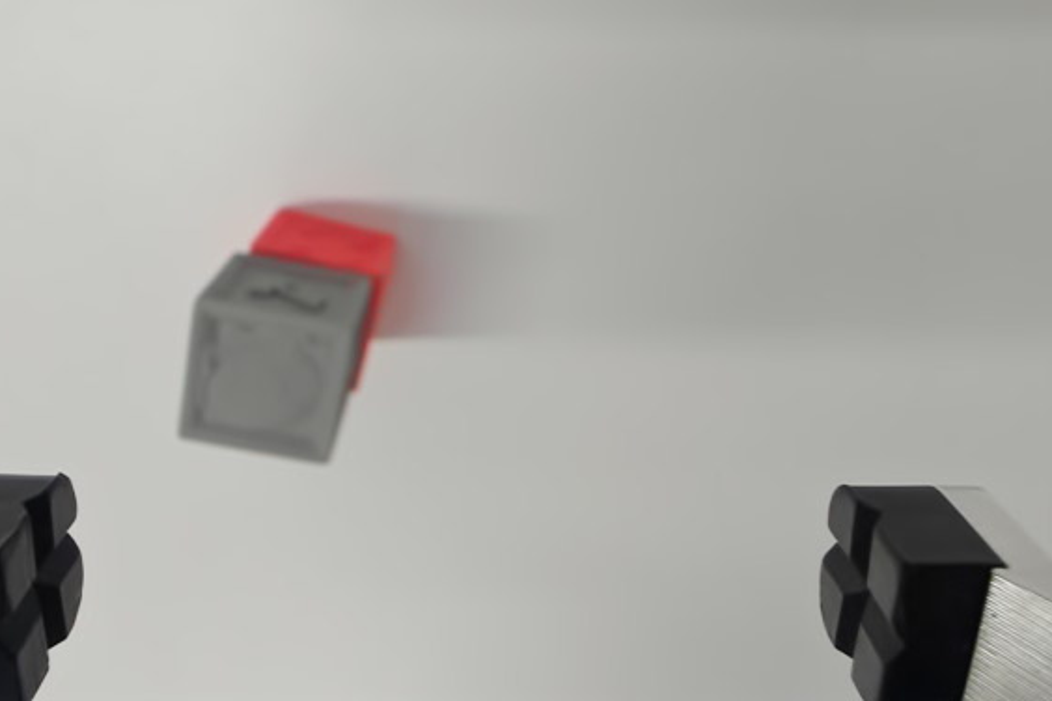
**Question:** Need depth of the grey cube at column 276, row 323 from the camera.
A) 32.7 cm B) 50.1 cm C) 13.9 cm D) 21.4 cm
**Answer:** A

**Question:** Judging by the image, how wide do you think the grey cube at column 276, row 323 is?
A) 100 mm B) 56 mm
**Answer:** B

